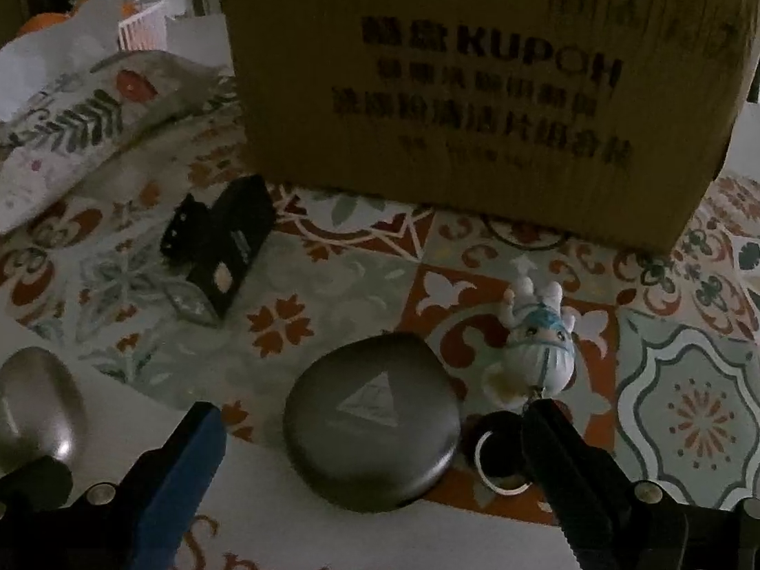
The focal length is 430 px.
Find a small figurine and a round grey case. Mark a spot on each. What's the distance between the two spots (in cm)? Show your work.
Small figurine: pixel (538, 355), depth: about 12.6 cm
Round grey case: pixel (370, 417), depth: about 11.4 cm
Gap across the image: about 5.5 cm
Depth gap = 12.6 - 11.4 = 1.2 cm
Distance = sqrt(gap across the image^2 + depth gap^2) = sqrt(5.5^2 + 1.2^2) = 5.6 cm
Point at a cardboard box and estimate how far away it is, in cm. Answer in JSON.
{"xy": [520, 56], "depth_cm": 13.4}
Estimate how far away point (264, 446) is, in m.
0.136
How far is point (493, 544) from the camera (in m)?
0.112
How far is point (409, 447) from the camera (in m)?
0.110
